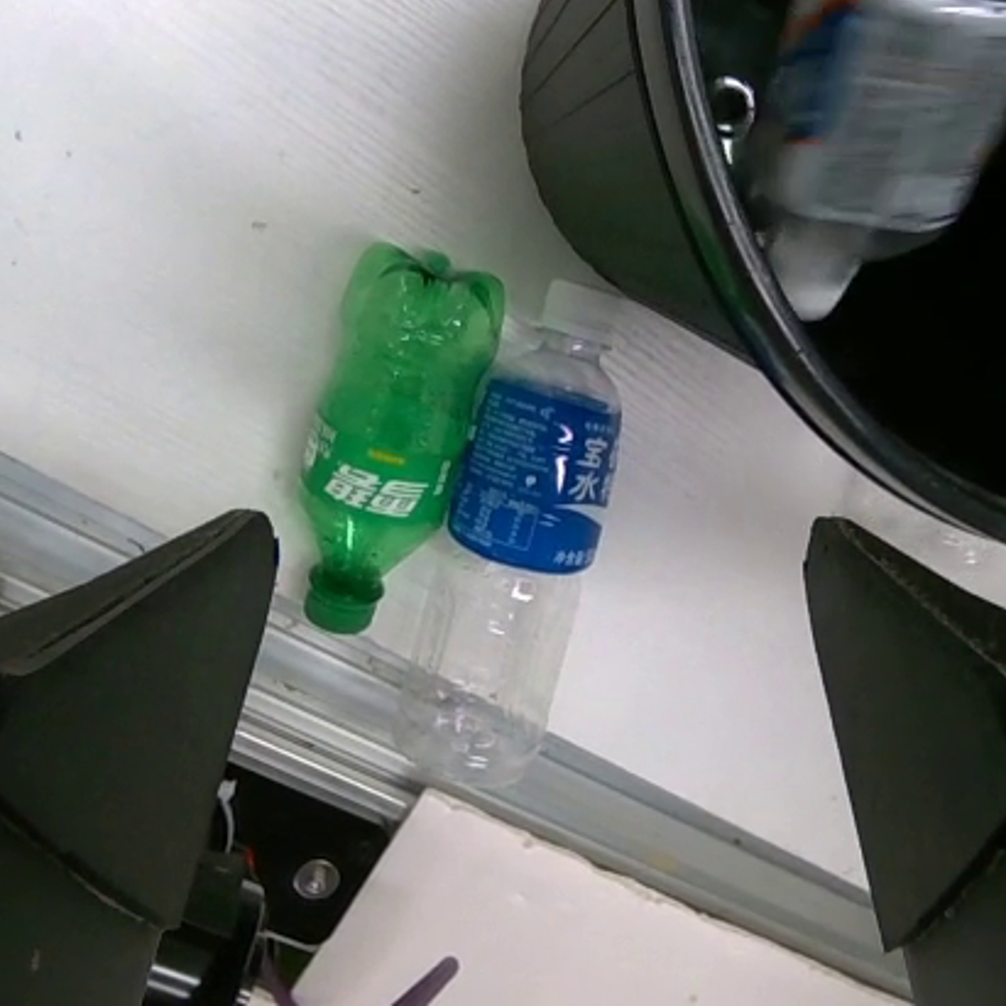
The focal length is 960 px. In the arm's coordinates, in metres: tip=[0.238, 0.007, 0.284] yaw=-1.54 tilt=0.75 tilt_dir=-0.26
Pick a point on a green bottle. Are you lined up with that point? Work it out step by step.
Green bottle: at (422, 321)
Spot straight below the gripper: (408, 374)
Error right in the picture ≈ 0.006 m
Error up in the picture ≈ 0.019 m
Picture right, in the arm's axes = (cos(yaw), sin(yaw)) = (cos(-1.54), sin(-1.54)) = (0.031, -1.000)
Picture up, in the arm's axes = (-sin(yaw), cos(yaw)) = (1.000, 0.031)
Move = error right × picture right + error up × picture up = 0.006 × (0.031, -1.000) + 0.019 × (1.000, 0.031) = (0.019, -0.005) m
Target = tip + move = (0.238, 0.007) + (0.019, -0.005) = (0.257, 0.002) m
Length of the move = √(0.019² + (-0.005)²) = 0.01965 m
Lined up (within 0.02 m)? 0.01965 < 0.02, so yes
